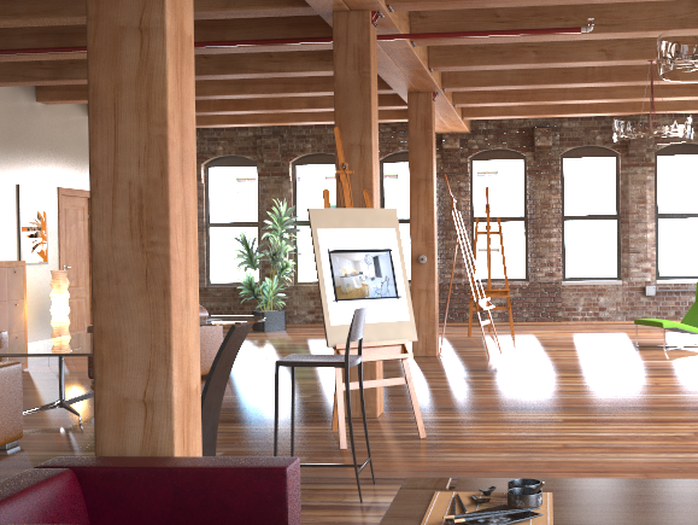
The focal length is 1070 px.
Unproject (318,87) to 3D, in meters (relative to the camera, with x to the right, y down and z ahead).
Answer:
(-0.35, -2.06, 12.62)

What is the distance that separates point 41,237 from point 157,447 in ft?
33.0

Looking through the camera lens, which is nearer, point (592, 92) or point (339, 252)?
point (339, 252)

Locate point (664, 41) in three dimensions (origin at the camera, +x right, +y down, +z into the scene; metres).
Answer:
(1.88, -1.32, 6.24)

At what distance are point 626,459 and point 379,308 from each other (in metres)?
1.95

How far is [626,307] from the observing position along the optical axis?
16.7 metres

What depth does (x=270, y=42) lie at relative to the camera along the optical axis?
9.03 meters

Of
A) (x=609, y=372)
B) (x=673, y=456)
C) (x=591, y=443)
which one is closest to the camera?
(x=673, y=456)

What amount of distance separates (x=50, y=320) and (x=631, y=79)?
762 centimetres

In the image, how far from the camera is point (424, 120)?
40.7 feet

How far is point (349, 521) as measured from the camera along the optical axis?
5.07 m

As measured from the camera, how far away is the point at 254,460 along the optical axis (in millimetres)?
3583

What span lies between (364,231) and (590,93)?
706 centimetres

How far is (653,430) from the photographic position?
7.22 m

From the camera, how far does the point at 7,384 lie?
23.7 feet

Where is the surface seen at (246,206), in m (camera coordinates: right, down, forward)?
(-1.70, -0.93, 18.01)

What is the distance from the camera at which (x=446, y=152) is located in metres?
17.0

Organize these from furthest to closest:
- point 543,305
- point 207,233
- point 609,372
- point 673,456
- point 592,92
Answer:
1. point 207,233
2. point 543,305
3. point 592,92
4. point 609,372
5. point 673,456

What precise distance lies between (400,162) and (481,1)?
9.55m

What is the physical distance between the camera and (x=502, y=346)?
13.4 meters

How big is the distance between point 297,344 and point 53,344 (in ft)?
19.6

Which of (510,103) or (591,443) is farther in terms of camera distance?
(510,103)

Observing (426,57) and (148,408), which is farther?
(426,57)
